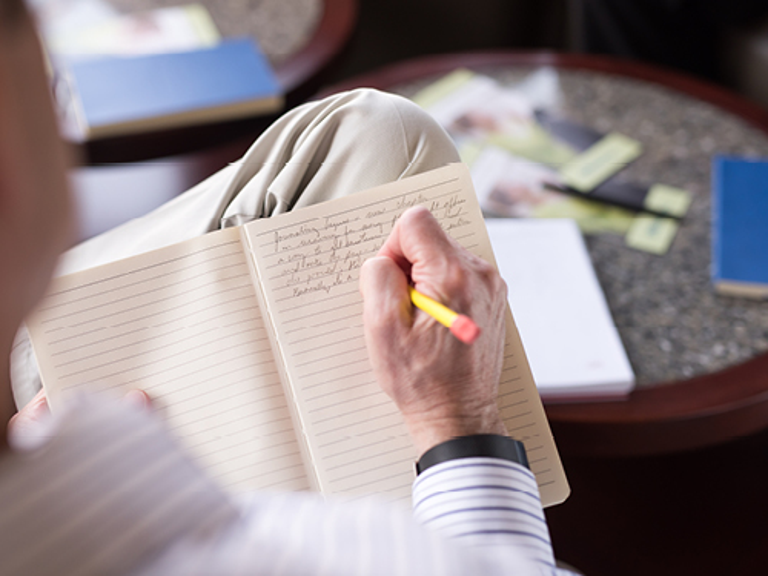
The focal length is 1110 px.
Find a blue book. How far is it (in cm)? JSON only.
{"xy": [172, 89], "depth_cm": 112.5}
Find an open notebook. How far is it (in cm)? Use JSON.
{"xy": [274, 344], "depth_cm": 58.9}
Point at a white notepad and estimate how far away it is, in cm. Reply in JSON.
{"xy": [559, 309], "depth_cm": 89.4}
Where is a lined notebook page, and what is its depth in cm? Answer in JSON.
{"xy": [340, 346], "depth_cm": 59.4}
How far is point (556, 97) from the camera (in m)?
1.168
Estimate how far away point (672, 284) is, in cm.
92.7
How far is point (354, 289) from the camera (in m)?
0.596
